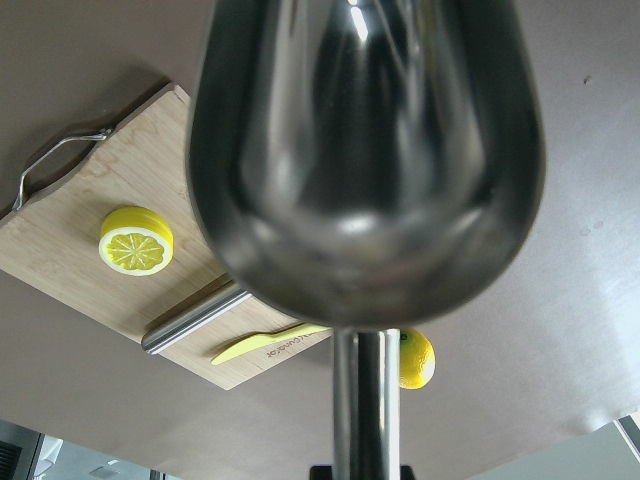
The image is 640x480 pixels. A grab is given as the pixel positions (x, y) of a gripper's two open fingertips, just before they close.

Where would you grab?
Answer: [[87, 228], [185, 246]]

